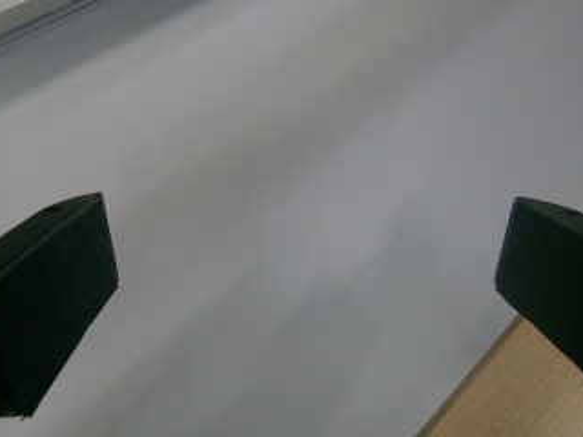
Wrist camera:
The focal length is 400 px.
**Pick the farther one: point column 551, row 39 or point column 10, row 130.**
point column 551, row 39

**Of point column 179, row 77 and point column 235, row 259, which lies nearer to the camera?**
point column 235, row 259

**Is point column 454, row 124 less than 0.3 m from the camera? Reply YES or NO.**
YES

